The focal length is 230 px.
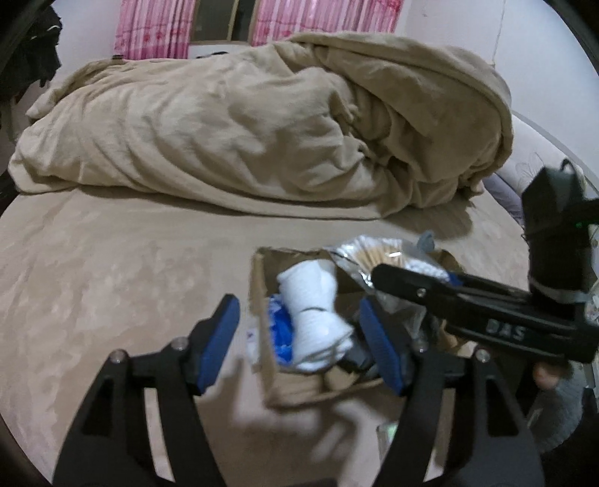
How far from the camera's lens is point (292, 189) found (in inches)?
12.94

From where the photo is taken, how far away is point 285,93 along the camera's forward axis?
26.3 centimetres

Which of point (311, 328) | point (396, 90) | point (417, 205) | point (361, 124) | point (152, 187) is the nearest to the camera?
point (311, 328)

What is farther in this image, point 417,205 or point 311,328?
point 417,205

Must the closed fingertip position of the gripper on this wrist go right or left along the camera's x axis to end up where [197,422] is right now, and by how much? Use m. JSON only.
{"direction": "left", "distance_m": 0.028}

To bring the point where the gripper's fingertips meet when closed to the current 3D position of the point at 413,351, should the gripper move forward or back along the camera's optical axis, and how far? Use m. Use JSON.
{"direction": "back", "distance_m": 0.058}

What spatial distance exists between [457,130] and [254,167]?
305mm

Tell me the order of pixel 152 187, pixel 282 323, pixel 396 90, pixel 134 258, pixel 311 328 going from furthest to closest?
pixel 152 187
pixel 396 90
pixel 134 258
pixel 282 323
pixel 311 328

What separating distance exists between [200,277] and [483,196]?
3.550ft

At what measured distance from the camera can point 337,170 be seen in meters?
0.316

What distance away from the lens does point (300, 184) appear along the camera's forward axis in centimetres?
32.3

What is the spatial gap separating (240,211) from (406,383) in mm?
304

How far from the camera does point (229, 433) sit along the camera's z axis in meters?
0.129

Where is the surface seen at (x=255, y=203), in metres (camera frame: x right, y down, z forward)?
(-0.061, -0.055, 0.323)

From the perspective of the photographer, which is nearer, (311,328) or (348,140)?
(311,328)

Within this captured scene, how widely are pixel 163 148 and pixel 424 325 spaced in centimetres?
38.6

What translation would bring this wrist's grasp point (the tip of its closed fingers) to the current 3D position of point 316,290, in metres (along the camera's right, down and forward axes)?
(0.016, 0.005, 0.058)

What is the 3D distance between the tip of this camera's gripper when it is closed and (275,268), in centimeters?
7.9

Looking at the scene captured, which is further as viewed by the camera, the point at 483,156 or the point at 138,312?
the point at 483,156

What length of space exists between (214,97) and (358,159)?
0.234m

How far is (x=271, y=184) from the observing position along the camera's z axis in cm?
31.8

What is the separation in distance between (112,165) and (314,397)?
0.393 metres

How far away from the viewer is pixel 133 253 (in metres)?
0.231

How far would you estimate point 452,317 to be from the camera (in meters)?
0.096

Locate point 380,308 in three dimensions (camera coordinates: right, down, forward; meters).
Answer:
(0.041, 0.032, 0.105)

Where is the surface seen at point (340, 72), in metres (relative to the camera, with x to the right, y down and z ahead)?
(0.071, -0.285, 0.304)

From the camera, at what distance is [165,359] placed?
0.218ft
